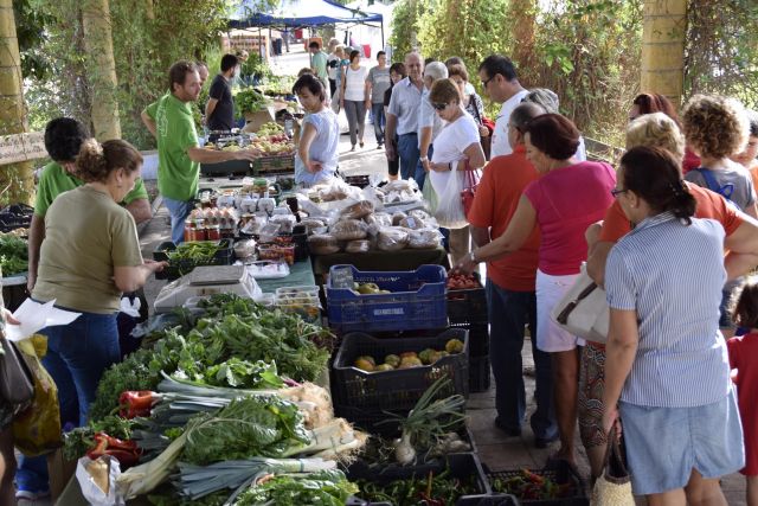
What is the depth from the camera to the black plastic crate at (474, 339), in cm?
593.4
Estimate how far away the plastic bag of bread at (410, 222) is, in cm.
665.6
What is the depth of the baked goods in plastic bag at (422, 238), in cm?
633.6
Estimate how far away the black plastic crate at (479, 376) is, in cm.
605.7
